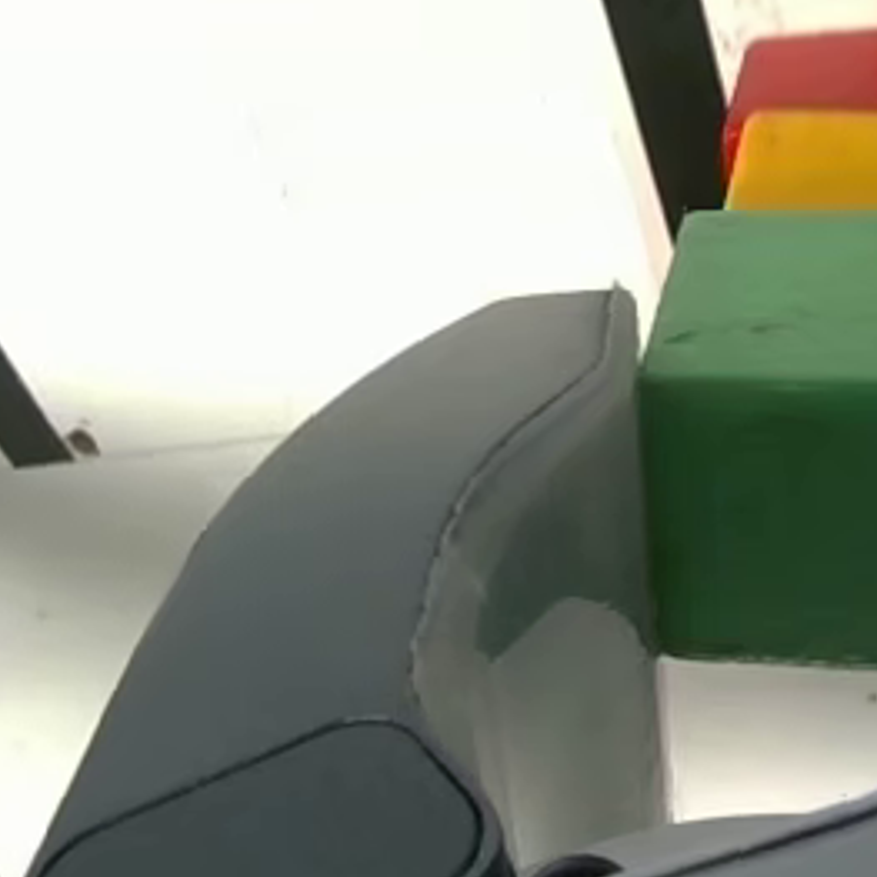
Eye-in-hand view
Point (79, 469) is 0.00 meters above the work surface.
